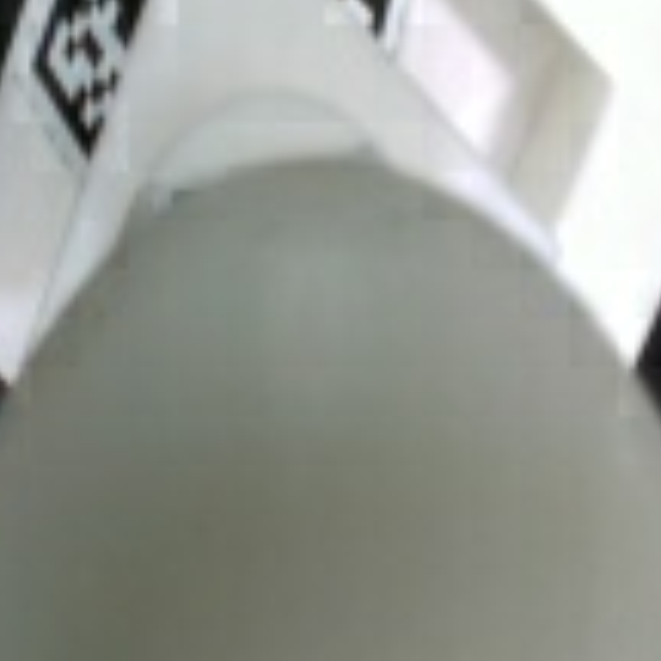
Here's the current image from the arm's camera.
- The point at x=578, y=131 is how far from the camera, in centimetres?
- 18.0 cm
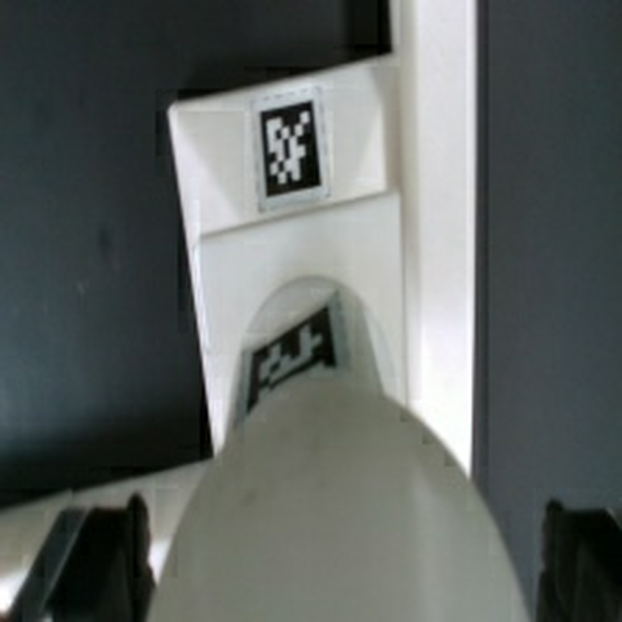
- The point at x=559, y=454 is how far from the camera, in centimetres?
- 22.3 cm
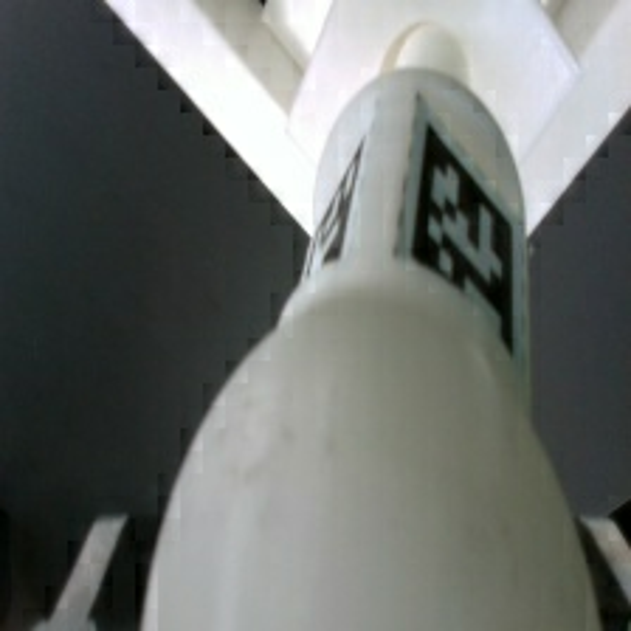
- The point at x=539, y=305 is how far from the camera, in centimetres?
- 22.0 cm
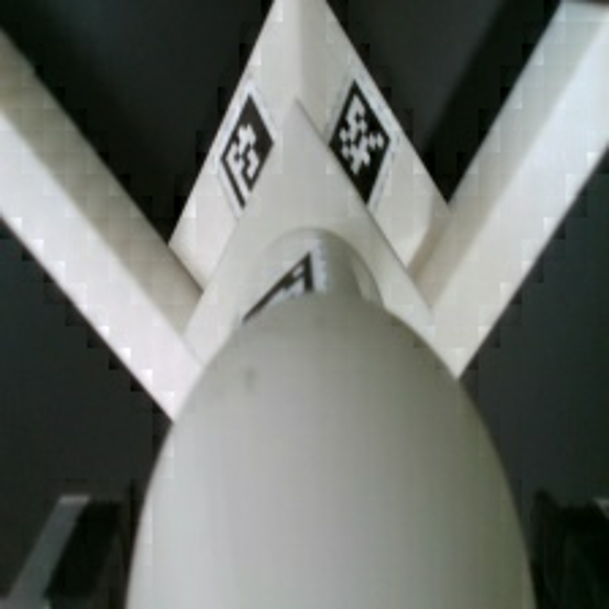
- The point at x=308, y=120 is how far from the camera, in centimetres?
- 12.1 cm
